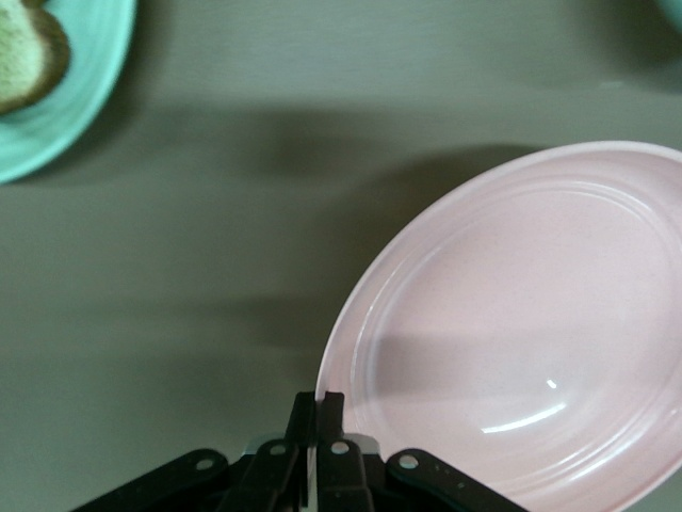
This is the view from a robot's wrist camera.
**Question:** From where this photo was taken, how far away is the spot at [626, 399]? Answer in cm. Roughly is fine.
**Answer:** About 20cm.

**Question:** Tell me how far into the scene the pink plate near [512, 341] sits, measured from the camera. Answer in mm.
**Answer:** About 190mm.

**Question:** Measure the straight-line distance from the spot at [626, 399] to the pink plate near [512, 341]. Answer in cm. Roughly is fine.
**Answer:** About 7cm.

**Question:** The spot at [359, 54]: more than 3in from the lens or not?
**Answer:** Yes.

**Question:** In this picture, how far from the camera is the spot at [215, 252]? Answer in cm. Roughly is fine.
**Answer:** About 21cm.

